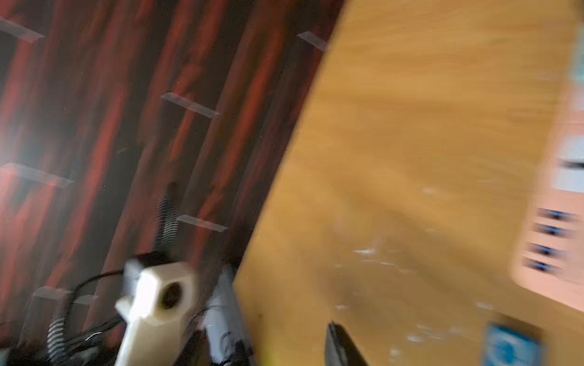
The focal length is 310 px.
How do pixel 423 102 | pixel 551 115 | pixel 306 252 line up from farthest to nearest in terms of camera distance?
pixel 306 252, pixel 423 102, pixel 551 115

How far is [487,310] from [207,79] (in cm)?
57.1

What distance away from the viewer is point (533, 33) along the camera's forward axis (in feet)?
0.931

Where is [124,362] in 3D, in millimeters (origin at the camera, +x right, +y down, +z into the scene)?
(-119, 118, 216)

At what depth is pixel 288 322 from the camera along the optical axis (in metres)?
0.478

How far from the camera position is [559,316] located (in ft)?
0.737

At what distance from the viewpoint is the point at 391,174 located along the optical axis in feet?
1.250

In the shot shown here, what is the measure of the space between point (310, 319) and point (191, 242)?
387 millimetres

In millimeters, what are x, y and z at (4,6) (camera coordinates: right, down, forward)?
(-488, -278, 465)

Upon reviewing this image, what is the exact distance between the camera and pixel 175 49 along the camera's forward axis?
59.0cm

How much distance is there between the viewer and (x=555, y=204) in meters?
0.214

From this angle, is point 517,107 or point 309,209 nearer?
point 517,107

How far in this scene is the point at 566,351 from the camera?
8.60 inches

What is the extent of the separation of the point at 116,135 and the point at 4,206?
246 millimetres

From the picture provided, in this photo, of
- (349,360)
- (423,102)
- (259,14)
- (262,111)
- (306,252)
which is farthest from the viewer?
(262,111)

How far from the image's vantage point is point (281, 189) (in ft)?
2.040

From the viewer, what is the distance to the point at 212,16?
59.7cm

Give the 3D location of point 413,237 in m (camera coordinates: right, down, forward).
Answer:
(0.118, 0.049, 0.331)

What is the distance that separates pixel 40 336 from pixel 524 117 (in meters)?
0.908

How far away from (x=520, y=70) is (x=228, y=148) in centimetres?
52.8

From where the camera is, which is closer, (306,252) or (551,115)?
(551,115)

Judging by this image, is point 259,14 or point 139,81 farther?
point 259,14
